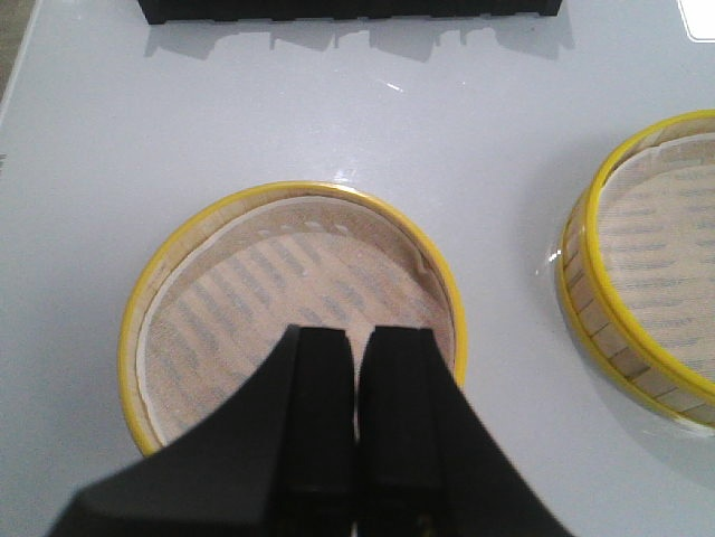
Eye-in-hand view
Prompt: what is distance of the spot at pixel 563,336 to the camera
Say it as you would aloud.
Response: Forty centimetres.

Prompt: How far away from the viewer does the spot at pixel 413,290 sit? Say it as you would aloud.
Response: Thirty-nine centimetres.

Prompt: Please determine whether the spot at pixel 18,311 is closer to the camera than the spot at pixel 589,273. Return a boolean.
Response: False

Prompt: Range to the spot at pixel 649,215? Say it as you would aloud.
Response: Forty-one centimetres.

